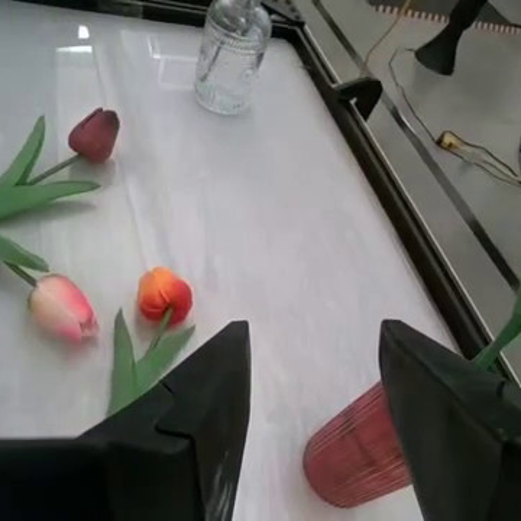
### Suppose the orange tulip at pixel 164,295 and the pink tulip at pixel 57,303 swapped spots. In the image, which side of the orange tulip at pixel 164,295 would the pink tulip at pixel 57,303 then be on: right or left?
Right

### Relative to the red tulip at pixel 93,136, does the red vase belong to the background or the foreground of the shot?
The foreground

### If you extend the line from the orange tulip at pixel 164,295 through the red vase beyond the red vase, does it keep heading left or right horizontally?
Right

### If you scatter-plot the objects' pixel coordinates on matplotlib's default y-up axes without inverting them, which of the red vase or the pink tulip at pixel 57,303 is plotted higher?
The red vase

### Would it be wrong to deny that the red vase is to the left of the pink tulip at pixel 57,303, from the camera's perspective?
No

### In an image editor, if I drag the gripper horizontally until it overlaps the red tulip at pixel 93,136, which direction, left or right, do I drag?
Left

